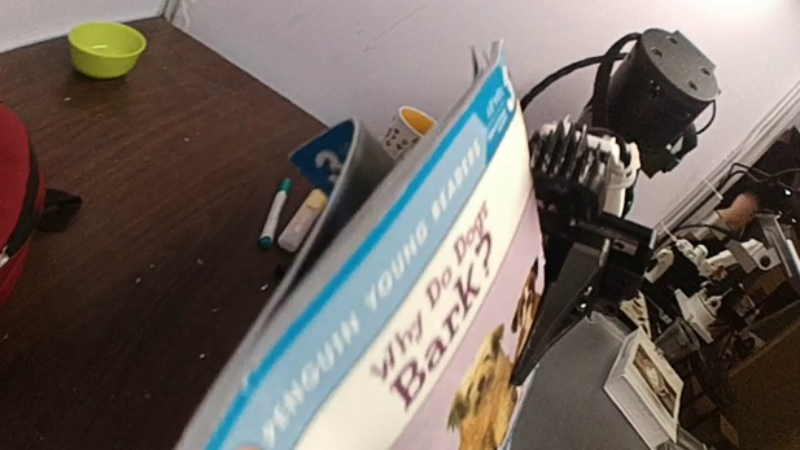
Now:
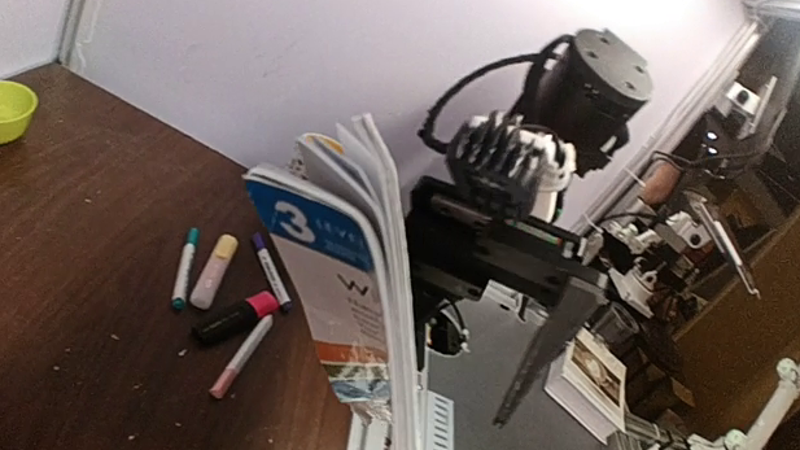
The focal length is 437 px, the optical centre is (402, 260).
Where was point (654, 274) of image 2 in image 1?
[719, 299]
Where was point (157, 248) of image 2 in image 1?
[250, 191]
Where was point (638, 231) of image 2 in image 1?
[708, 253]
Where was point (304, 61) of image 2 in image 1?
[405, 40]
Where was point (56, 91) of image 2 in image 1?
[161, 41]
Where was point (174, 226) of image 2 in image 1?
[268, 174]
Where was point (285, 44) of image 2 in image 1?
[389, 22]
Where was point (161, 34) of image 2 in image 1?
[267, 1]
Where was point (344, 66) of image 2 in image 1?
[444, 49]
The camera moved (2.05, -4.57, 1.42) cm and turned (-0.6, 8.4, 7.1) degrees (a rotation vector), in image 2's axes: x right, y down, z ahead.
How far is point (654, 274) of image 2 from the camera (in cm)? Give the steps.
In image 1: (719, 299)
Lens distortion: too large to triangulate
Depth by eye ~ 118.9 cm
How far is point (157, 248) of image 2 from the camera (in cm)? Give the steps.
In image 1: (250, 191)
Lens distortion: too large to triangulate
Depth by eye ~ 44.6 cm
